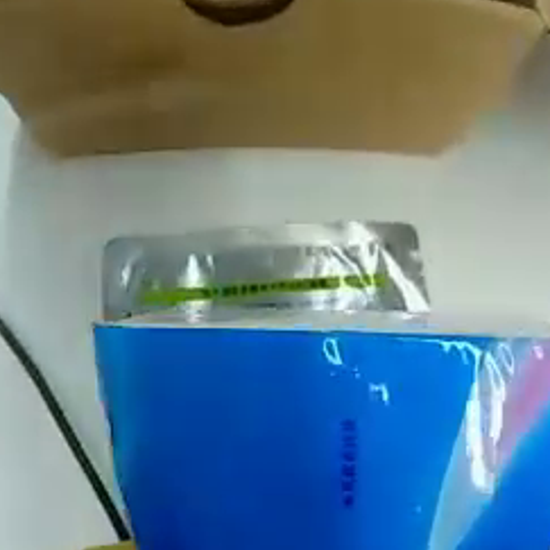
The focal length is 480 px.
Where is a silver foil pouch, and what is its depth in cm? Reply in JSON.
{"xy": [263, 270], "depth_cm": 15.9}
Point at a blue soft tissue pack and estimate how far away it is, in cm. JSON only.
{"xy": [338, 544], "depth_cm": 6.8}
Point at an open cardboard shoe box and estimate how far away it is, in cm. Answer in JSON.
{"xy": [250, 46], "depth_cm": 10.1}
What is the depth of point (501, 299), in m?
0.175
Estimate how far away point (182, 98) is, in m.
0.123
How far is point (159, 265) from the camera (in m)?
0.153
